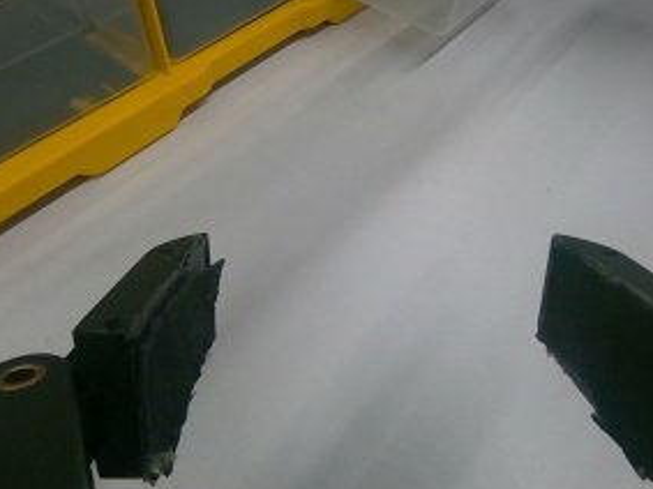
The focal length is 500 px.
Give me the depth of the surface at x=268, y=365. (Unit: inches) About 7.8 inches
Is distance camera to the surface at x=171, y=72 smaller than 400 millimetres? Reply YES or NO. YES
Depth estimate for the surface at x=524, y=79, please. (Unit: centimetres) About 31.1 centimetres
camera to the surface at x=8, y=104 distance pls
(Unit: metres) About 0.212 metres
